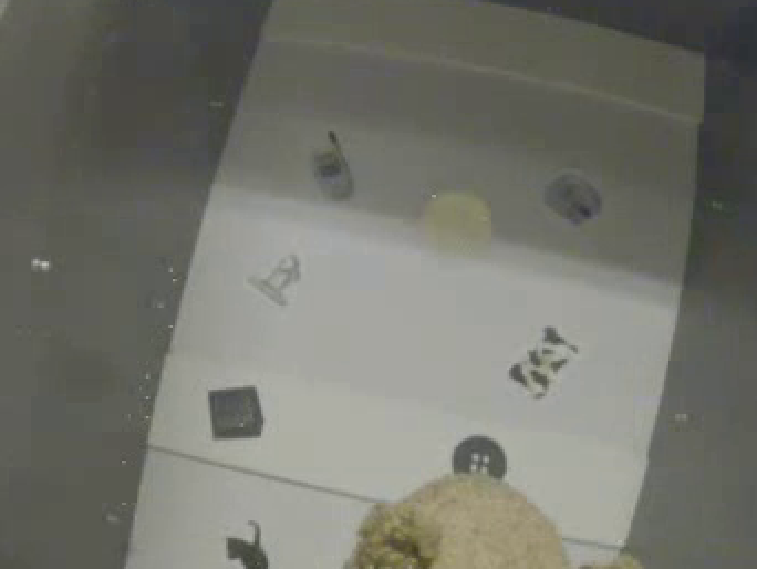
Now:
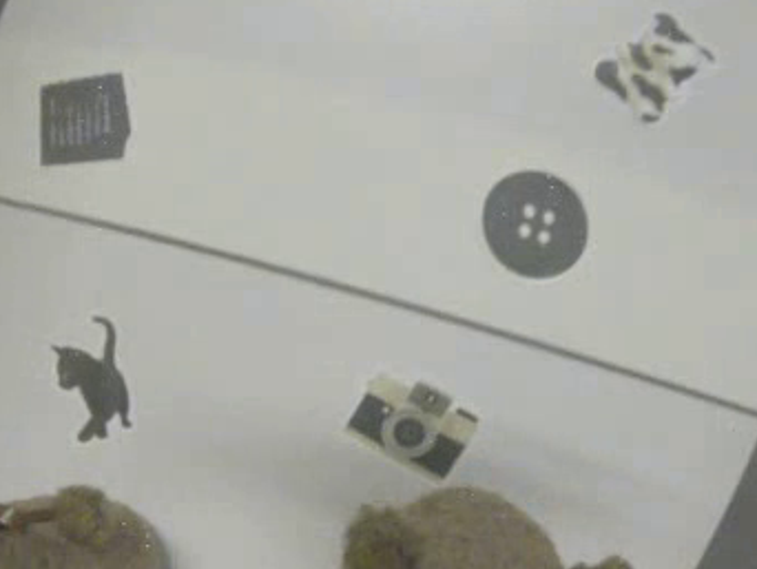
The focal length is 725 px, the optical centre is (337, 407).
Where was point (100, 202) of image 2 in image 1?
[246, 459]
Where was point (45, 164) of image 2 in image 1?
[215, 438]
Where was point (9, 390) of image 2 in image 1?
[197, 562]
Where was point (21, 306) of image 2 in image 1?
[204, 516]
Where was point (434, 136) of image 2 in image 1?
[424, 418]
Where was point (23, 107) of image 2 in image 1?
[198, 403]
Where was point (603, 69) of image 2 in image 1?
[513, 369]
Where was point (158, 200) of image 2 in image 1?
[278, 458]
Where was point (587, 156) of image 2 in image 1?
[505, 423]
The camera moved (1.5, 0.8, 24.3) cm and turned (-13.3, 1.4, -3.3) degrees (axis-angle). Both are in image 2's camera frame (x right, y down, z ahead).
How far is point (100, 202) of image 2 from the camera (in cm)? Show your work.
In image 1: (246, 459)
Lens distortion: too large to triangulate
Depth ≈ 25.3 cm
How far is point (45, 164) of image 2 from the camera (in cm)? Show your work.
In image 1: (215, 438)
Lens distortion: too large to triangulate
Depth ≈ 25.1 cm
